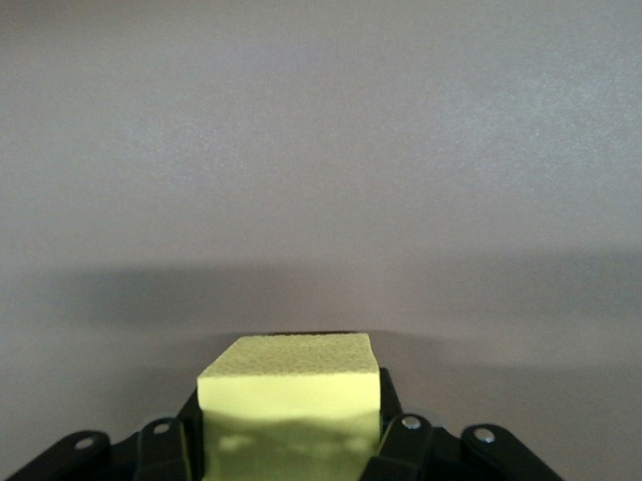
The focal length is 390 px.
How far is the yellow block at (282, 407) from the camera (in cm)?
12.5
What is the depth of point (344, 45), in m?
0.185
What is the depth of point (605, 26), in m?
0.170
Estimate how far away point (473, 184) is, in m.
0.183
